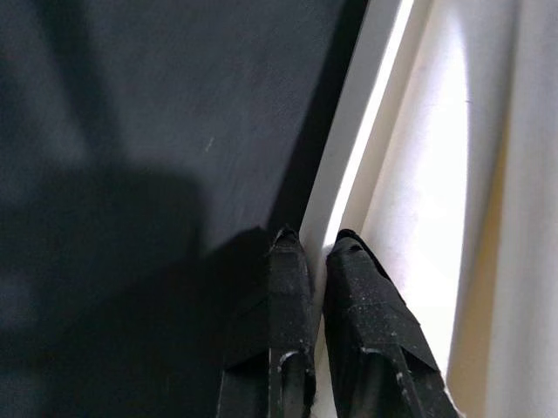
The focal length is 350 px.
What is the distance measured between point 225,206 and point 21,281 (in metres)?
0.063

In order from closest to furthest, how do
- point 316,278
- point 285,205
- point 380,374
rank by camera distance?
1. point 380,374
2. point 316,278
3. point 285,205

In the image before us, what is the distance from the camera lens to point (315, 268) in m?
0.085

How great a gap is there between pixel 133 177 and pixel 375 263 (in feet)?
0.251

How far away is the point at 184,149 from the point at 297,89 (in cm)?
4.4

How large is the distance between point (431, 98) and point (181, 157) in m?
0.080

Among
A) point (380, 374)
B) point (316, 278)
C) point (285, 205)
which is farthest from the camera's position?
point (285, 205)

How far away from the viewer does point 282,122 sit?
12.2 centimetres

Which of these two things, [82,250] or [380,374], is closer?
[380,374]

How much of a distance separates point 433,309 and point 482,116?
0.060 metres

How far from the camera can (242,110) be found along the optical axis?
119mm

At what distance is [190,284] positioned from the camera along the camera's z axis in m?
0.113

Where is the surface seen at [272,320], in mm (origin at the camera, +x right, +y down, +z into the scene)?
(-1, 21, 64)

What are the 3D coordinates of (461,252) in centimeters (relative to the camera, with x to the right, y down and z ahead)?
(5.2, 1.3, 10.1)

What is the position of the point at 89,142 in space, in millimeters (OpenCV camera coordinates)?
(-58, -19, 107)

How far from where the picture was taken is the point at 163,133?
0.113 meters

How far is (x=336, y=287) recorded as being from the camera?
2.95 inches

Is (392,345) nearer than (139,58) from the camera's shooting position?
Yes

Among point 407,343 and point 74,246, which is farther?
point 74,246

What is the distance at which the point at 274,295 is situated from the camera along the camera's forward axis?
0.226 ft

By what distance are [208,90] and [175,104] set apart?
1.2cm

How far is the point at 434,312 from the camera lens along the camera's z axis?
9.8 centimetres

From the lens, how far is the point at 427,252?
0.100 meters
